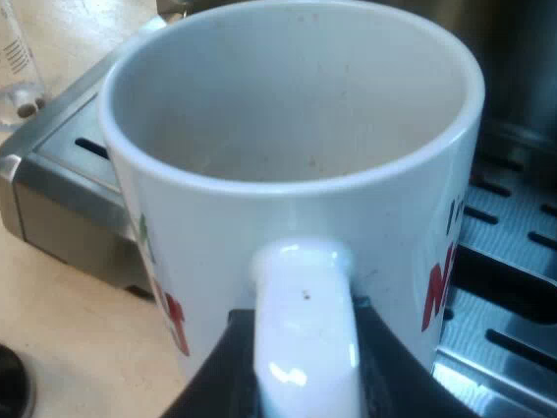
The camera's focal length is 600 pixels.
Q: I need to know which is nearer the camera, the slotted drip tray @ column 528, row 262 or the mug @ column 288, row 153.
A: The mug
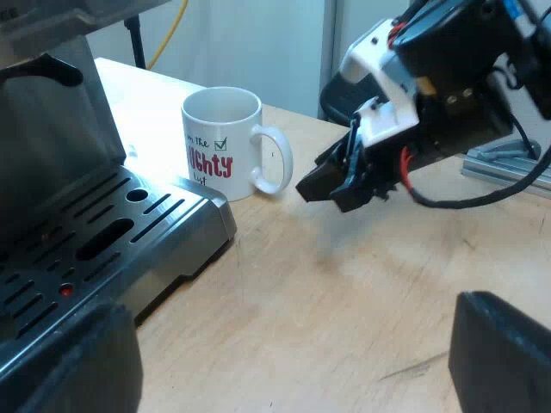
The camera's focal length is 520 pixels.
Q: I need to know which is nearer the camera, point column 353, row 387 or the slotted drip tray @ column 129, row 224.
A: Point column 353, row 387
